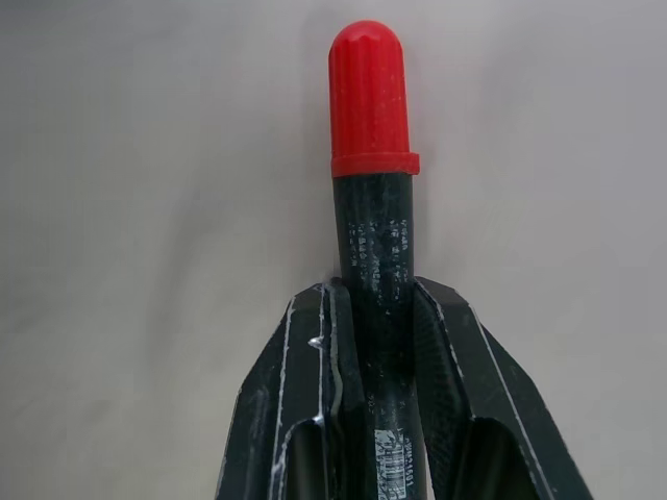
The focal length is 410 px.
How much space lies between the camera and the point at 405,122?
8.8cm

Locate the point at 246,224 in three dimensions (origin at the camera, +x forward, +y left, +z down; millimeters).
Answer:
(104, 21, -6)

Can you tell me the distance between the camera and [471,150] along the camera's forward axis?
0.101m

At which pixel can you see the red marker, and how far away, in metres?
[373, 198], 0.086 metres

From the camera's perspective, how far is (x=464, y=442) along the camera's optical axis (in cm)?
6.0

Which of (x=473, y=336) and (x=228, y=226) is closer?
(x=473, y=336)

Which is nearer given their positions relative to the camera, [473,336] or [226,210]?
[473,336]

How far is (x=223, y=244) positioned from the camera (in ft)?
0.342

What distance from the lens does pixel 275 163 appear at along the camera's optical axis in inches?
4.02

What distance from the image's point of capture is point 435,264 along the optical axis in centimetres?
10.6

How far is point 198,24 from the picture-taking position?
9.6 cm

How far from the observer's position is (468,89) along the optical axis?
99 mm

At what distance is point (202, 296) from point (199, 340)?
1.2cm

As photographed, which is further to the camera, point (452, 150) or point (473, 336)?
point (452, 150)

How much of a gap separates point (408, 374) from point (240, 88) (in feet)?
0.256

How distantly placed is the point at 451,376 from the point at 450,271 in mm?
45

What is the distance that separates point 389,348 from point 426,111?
57mm

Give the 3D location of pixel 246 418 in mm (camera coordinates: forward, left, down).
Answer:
(59, 12, 24)
